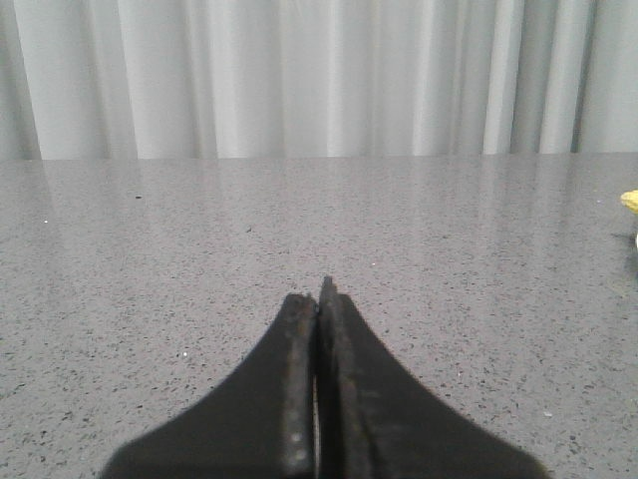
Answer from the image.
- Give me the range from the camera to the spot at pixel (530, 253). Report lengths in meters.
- 0.40 meters
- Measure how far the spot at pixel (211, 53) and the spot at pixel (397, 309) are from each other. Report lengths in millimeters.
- 525 millimeters
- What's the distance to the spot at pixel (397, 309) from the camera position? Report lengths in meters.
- 0.32 meters
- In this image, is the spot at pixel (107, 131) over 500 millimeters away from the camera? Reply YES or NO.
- YES
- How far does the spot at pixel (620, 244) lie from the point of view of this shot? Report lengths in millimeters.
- 414 millimeters
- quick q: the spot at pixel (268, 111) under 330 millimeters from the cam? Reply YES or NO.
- NO
